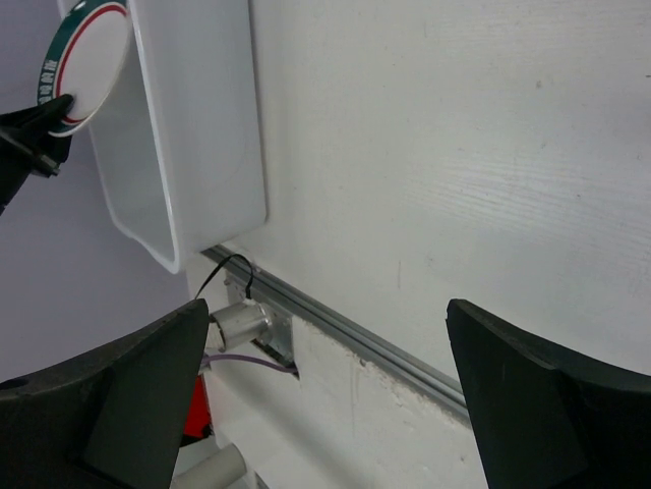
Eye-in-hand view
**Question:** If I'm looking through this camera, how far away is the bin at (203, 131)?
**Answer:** ~448 mm

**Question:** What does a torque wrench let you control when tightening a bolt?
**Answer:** How much torque is applied

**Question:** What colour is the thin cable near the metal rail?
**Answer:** The thin cable running near the rail is purple.

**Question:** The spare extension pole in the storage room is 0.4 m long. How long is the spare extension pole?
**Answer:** 0.4 m

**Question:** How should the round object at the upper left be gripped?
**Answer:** Gently, by its rim

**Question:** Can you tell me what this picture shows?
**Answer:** A gripper's dark jaws face a pale surface edged by a metal rail, with an open white container at the upper left and another dark gripper holding a round object with a green and red rim beside it.

